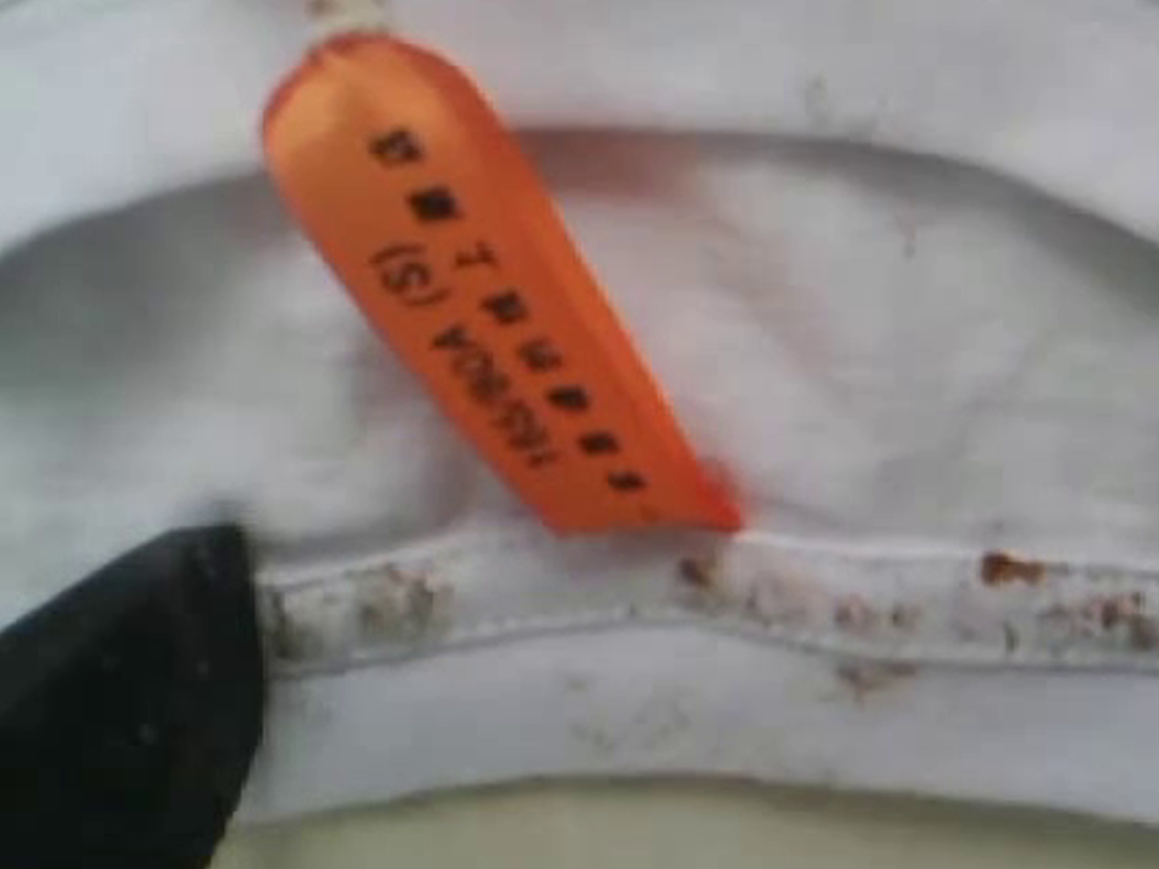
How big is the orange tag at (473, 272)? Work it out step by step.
Real span ≈ 4.9 cm
Edges: (312, 50), (656, 525)
Span in the image = sqrt((656 - 312)^2 + (525 - 50)^2) = 586 px
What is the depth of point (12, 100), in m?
0.105
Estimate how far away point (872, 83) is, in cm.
9.9
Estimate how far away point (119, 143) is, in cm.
10.3
